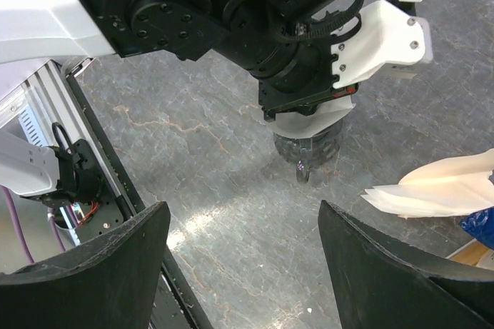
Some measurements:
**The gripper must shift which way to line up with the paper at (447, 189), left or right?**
right

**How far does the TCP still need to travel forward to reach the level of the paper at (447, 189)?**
around 14.7 centimeters

